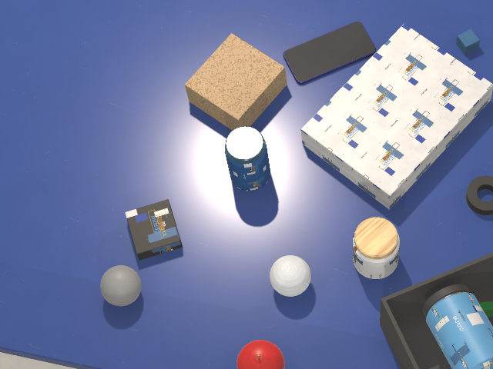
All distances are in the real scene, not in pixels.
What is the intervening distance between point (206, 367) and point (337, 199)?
0.36m

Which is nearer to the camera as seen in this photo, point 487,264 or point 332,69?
point 487,264

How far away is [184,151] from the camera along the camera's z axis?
207.2 centimetres

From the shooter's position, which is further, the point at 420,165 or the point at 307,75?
the point at 307,75

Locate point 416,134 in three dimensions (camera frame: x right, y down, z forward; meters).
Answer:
(0.284, -0.084, 1.985)

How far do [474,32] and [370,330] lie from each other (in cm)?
59.1

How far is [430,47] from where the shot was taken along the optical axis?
6.744 feet

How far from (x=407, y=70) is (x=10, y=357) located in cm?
138.4

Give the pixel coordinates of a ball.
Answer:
(290, 275)

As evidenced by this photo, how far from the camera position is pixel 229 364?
1898 millimetres

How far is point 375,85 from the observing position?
80.00 inches

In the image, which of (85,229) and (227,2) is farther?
(227,2)

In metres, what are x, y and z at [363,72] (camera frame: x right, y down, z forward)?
(0.202, -0.193, 2.045)

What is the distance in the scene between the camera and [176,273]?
197.4 cm

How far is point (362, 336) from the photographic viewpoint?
74.77 inches

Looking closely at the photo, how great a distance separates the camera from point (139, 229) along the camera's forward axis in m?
1.98

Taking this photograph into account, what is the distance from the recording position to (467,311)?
5.812 feet

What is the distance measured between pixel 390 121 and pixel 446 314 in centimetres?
37.8

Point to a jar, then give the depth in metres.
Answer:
(461, 327), 1.758 metres
